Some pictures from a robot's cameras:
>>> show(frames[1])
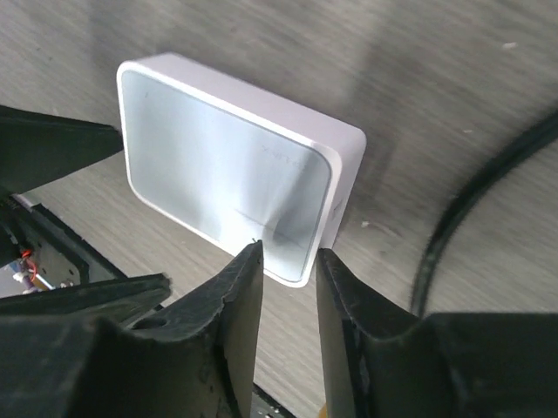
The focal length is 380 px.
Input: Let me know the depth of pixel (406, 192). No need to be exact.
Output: 5 inches
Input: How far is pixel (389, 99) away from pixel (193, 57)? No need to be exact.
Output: 3 inches
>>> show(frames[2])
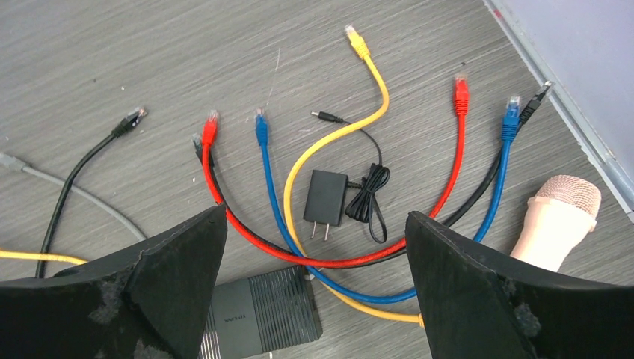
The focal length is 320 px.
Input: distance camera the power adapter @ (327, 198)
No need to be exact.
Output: 12 inches
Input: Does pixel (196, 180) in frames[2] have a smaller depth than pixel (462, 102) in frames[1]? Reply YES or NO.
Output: NO
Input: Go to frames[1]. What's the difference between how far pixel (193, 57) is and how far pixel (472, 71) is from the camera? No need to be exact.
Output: 2 inches
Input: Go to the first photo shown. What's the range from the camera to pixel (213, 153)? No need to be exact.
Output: 6 inches
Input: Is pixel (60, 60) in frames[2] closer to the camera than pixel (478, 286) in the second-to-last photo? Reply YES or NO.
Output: NO
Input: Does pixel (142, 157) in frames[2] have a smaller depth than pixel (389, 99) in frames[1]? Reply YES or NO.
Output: NO
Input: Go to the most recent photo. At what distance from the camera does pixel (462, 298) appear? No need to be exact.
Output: 4 inches
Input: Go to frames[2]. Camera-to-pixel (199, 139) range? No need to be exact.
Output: 14 inches
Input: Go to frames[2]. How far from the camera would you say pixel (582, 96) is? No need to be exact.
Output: 13 inches
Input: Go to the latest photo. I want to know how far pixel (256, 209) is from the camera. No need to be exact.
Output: 13 inches
